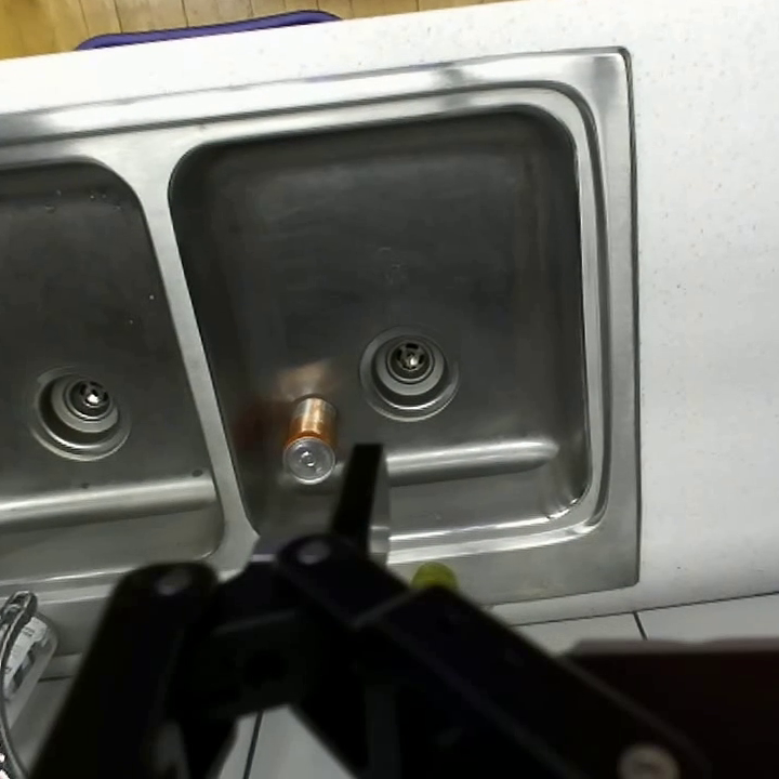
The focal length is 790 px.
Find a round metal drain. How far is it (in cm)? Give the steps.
Location: (80, 425)
Endpoints: (34, 407), (129, 426)
Size in the image = √((129 − 34)² + (426 − 407)²) = 97 px
True size ≈ 11.2 cm
Distance = focal length × true size ÷ size in the image = 790 × 11.2 ÷ 97 = 91.2 cm
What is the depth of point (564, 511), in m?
0.839
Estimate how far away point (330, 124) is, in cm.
65.7
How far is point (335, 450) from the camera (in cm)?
91.0
